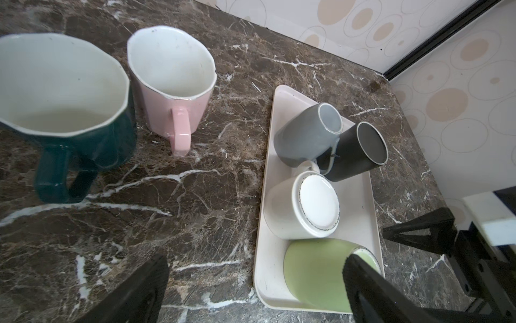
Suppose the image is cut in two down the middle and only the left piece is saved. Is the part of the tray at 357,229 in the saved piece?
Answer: no
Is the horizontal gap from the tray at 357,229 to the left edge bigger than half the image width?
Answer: yes
